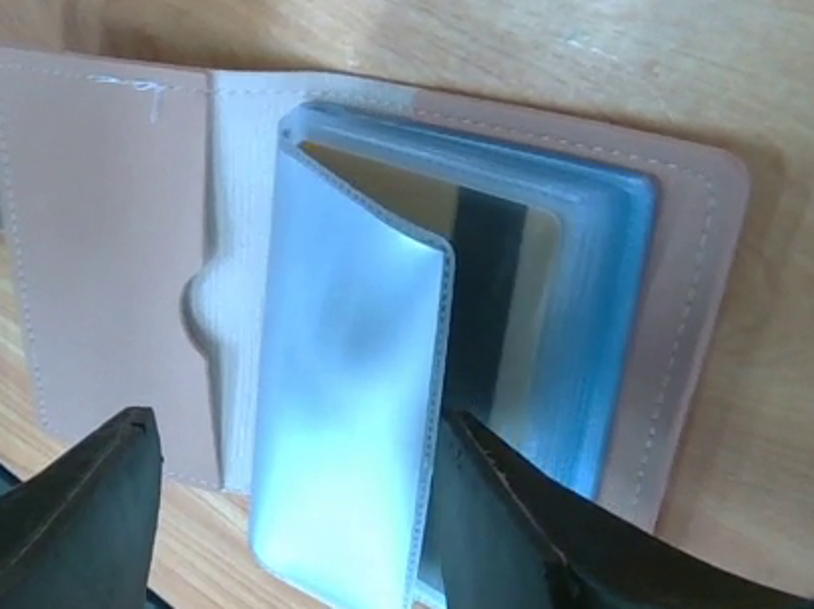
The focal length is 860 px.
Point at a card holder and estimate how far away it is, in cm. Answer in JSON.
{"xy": [141, 147], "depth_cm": 18.0}
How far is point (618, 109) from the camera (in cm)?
13.6
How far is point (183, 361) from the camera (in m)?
0.203
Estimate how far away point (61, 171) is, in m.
0.193
